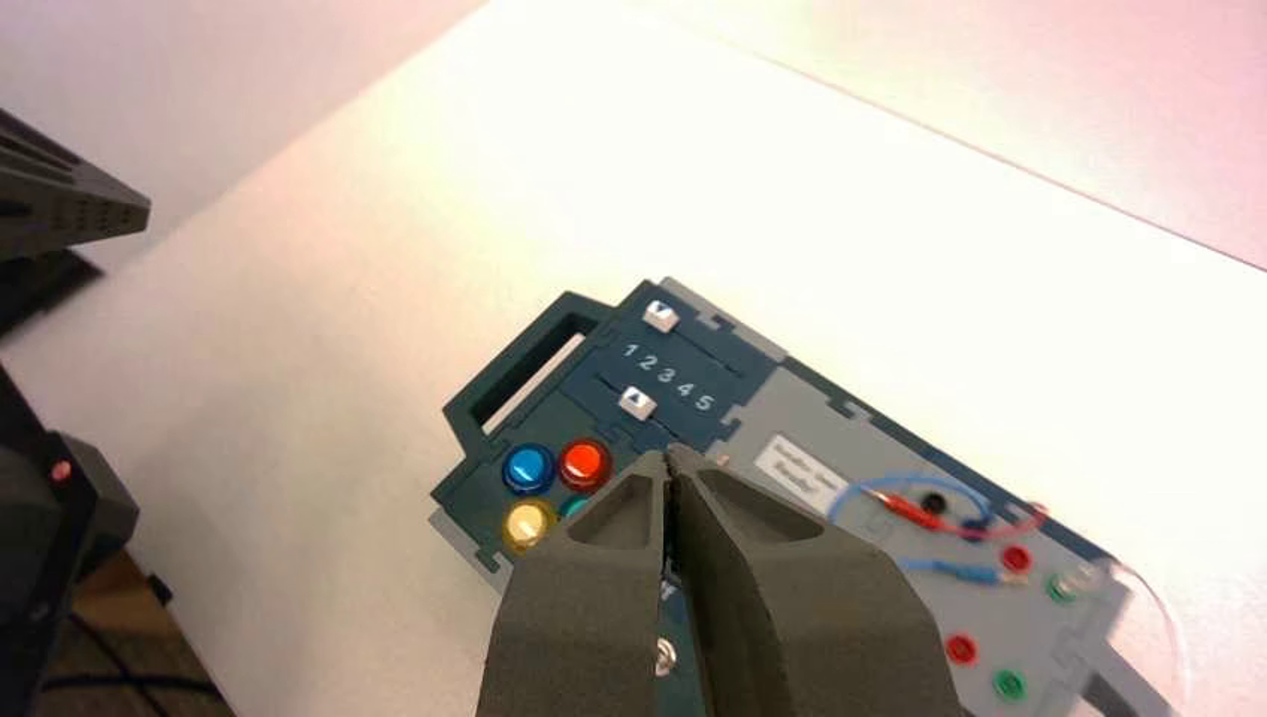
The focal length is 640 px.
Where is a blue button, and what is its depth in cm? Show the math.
Location: (529, 463)
Edges: (502, 469), (552, 469)
Span in pixels = 552 - 502 = 50 px
True span ~ 2.9 cm
Depth = focal length * true span / span in pixels = 640 * 2.9 / 50 = 37.1 cm
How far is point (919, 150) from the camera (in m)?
0.579
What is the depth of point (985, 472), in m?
0.430
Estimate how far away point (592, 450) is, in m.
0.370
